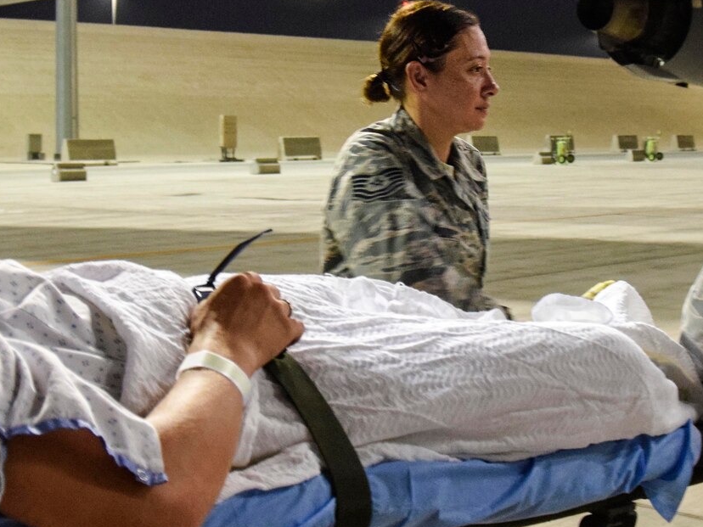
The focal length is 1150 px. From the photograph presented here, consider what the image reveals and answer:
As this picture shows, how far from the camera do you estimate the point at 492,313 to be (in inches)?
83.6

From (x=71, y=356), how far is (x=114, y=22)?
55.9 m

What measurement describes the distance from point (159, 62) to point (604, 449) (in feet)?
148

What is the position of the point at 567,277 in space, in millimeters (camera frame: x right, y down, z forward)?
(1640, 102, 8607)

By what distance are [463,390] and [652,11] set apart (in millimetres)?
5520

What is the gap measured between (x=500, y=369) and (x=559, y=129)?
4799 centimetres

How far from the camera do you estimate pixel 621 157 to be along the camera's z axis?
35463mm

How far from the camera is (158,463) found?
1.32 meters

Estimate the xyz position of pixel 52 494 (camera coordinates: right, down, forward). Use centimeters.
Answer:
(-32, 25, 128)

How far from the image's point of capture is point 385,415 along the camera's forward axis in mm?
1622

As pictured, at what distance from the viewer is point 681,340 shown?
1985 millimetres

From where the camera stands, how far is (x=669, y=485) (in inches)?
73.4

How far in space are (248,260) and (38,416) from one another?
27.9 ft

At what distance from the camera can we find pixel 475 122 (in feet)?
8.05

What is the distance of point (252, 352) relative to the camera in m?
1.57

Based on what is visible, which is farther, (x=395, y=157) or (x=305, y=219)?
(x=305, y=219)

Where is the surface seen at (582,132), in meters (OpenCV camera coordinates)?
(10.24, -5.79, 50.03)

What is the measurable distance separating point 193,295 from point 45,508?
52 centimetres

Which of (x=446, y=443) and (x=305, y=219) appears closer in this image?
(x=446, y=443)

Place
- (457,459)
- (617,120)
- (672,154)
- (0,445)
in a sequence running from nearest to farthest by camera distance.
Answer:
(0,445) → (457,459) → (672,154) → (617,120)

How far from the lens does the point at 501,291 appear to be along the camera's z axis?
25.7 ft

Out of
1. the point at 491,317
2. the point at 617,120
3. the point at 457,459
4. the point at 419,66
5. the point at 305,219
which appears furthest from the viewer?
the point at 617,120
